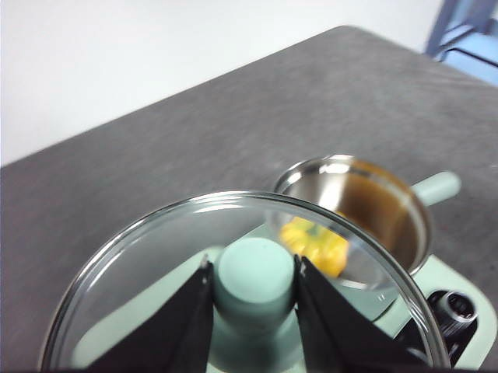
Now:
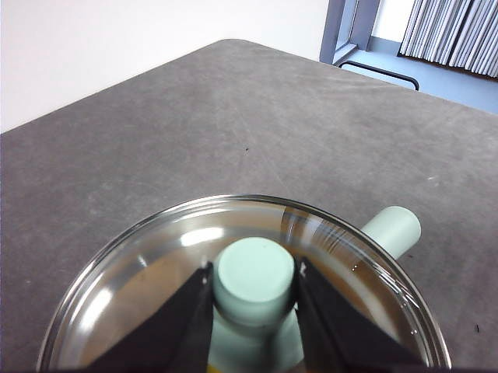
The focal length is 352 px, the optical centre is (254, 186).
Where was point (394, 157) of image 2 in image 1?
[468, 145]
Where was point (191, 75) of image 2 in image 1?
[312, 57]
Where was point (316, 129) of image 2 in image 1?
[407, 114]
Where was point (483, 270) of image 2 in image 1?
out of view
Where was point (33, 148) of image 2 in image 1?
[204, 103]
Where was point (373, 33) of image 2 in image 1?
[493, 16]
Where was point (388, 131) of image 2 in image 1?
[469, 124]
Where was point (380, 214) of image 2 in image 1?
[435, 174]
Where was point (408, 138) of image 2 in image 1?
[484, 132]
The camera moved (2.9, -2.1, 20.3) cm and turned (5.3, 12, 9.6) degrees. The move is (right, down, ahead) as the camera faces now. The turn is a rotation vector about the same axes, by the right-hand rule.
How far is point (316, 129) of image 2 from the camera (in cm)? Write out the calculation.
Match in image 1: (407, 114)
Lens distortion: small
Without the rotation = (407, 114) rotated by (-5.3, -12, -9.6) degrees = (314, 134)
Disparity in y = 134 - 129 = 5 px, too small to triangulate
Depth ≈ 55.9 cm
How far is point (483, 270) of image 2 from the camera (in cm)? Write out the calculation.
Match in image 1: out of view, so can't triangulate
Depth ≈ 37.2 cm
